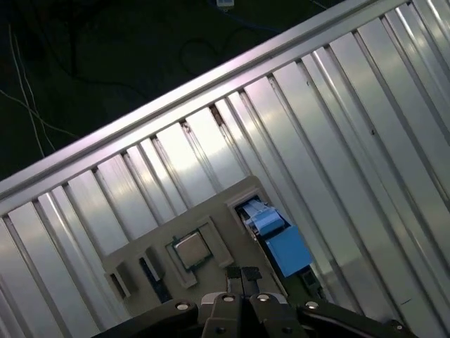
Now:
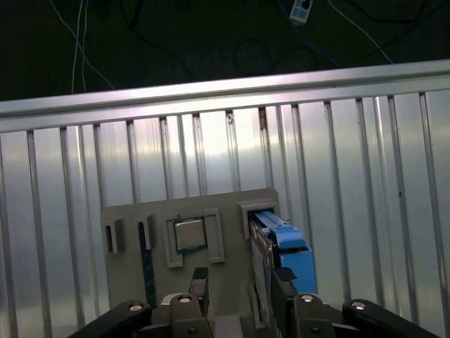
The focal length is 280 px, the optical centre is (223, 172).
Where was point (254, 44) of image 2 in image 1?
[195, 43]
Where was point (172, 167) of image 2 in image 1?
[152, 195]
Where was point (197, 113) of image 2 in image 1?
[154, 134]
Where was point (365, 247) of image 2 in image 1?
[360, 194]
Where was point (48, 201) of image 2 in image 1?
[48, 273]
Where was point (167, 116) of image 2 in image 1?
[127, 149]
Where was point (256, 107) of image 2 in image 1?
[207, 106]
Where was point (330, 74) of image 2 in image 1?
[262, 48]
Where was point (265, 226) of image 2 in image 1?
[249, 217]
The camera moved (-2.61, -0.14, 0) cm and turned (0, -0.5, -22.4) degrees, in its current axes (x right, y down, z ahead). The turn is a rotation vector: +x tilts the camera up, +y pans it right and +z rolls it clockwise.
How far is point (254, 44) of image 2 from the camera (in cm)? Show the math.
In image 1: (195, 43)
Lens distortion: small
Without the rotation = (195, 43) rotated by (0, 0.5, 22.4) degrees = (249, 43)
Disparity in x = 249 − 254 = -5 px, too small to triangulate
Depth by eye ≈ 117.5 cm
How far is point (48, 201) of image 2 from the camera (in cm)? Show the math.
In image 1: (48, 273)
Lens distortion: small
Without the rotation = (48, 273) rotated by (0, 0.5, 22.4) degrees = (26, 199)
Disparity in x = 26 − 48 = -22 px
Pixels from centre = 26 − 223 = -197 px
Depth = (focal length × move right − pixels from centre × move ahead) / disparity = (280 × (-2.61) − (-197) × 0) / (-22) = (-730.8 − 0) / (-22) = -730.8 / (-22) = 33.2 cm
